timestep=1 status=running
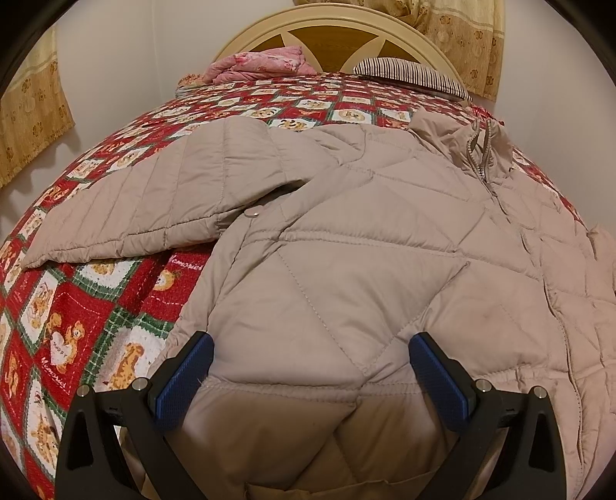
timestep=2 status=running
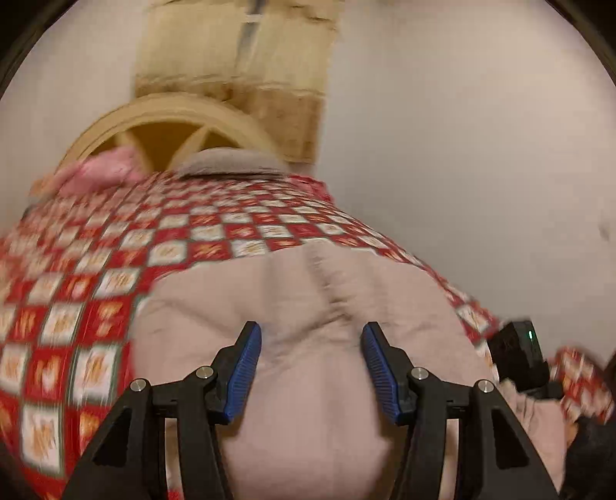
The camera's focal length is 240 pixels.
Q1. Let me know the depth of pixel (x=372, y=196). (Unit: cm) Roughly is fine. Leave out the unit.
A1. 187

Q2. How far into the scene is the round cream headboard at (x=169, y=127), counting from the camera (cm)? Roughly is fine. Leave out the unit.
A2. 113

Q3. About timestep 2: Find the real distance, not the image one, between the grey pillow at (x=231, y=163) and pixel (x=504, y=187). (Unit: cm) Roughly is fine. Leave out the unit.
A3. 152

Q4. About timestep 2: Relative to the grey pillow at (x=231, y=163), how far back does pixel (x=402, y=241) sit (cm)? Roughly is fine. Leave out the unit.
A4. 48

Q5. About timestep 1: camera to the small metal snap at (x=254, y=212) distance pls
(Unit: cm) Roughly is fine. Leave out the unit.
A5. 15

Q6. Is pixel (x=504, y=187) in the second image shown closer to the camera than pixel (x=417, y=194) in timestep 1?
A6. no

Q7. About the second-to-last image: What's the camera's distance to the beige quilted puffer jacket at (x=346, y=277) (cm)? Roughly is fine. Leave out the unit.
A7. 11

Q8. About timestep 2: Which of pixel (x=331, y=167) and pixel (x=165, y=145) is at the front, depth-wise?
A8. pixel (x=165, y=145)

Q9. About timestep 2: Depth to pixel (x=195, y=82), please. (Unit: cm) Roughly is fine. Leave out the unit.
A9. 108

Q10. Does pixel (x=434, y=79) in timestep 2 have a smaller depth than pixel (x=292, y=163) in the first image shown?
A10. no

